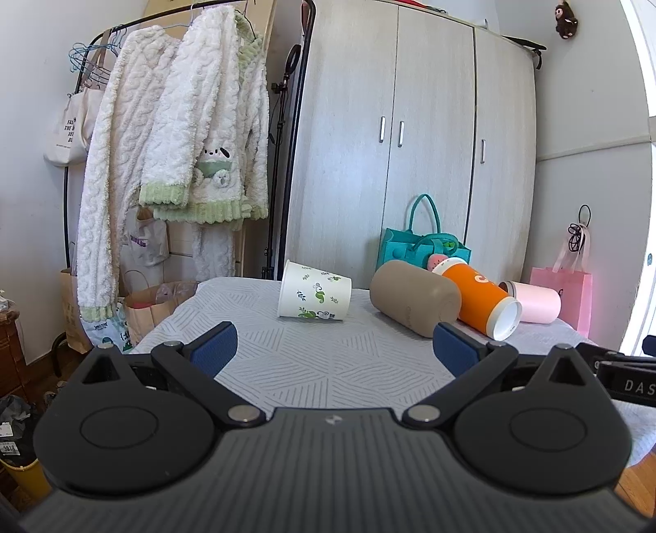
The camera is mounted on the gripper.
Question: With the camera at the origin and axes x right, y down, z forward, what are the coordinates of the brown tumbler in mm?
Answer: 99, 52, 328

